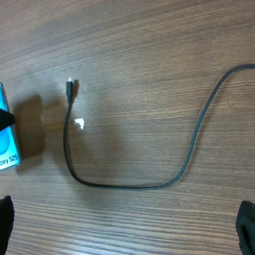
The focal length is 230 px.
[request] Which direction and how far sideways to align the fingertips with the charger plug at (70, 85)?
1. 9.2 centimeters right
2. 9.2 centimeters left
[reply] 2. 9.2 centimeters left
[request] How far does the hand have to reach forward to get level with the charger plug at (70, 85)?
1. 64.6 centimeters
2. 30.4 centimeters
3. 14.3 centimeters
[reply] 2. 30.4 centimeters
